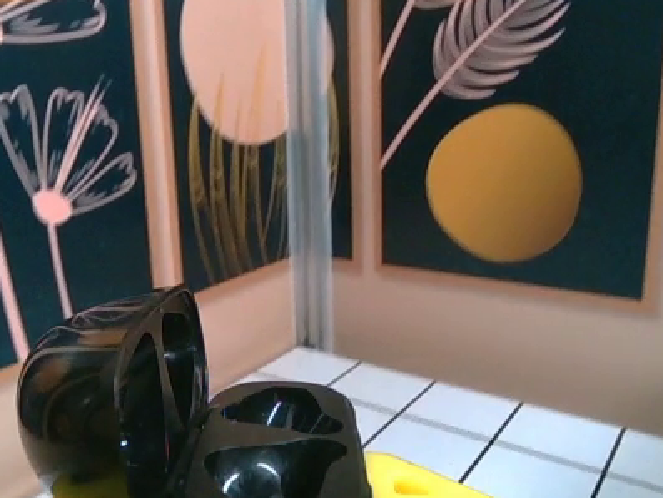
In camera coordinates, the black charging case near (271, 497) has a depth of 73 mm.
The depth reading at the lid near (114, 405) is 63 mm.
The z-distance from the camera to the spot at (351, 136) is 869 mm.
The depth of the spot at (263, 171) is 844 mm.
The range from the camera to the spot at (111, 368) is 66 mm.
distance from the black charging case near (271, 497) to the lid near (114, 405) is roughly 21 mm
